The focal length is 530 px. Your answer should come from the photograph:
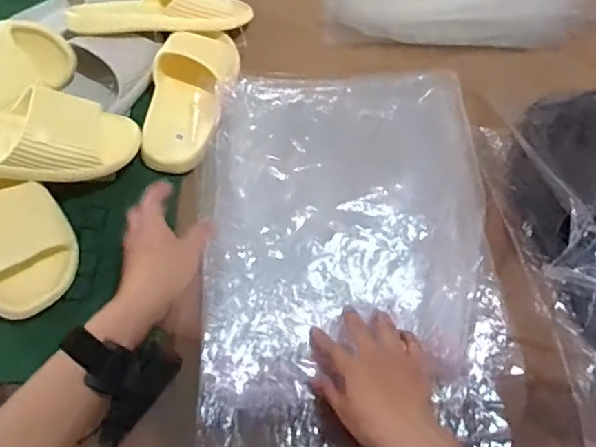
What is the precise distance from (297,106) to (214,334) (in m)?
0.301

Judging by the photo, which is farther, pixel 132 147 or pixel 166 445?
pixel 132 147

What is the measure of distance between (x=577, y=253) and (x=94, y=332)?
0.414 metres

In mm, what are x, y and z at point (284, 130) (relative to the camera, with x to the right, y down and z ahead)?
(-16, -119, 664)

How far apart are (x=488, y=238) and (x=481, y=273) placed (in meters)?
0.054

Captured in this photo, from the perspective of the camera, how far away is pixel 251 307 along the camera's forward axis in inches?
22.41

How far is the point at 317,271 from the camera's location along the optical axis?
0.580 meters

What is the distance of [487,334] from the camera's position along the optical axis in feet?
1.734

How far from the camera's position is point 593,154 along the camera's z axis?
497 millimetres

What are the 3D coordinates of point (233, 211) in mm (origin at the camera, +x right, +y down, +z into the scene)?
(-73, -16, 613)

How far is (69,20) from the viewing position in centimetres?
67.7

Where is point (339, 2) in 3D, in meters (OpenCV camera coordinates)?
(0.063, -0.336, 0.778)

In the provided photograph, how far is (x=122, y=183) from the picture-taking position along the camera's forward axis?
0.645m

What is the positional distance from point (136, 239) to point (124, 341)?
9.5 cm

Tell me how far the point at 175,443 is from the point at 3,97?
0.451 m

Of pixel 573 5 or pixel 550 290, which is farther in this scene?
pixel 573 5

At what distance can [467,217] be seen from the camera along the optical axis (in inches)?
22.99

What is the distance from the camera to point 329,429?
52.5cm

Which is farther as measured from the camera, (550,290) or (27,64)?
(27,64)

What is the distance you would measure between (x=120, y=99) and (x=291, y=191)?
0.858ft

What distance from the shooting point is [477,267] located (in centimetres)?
56.2
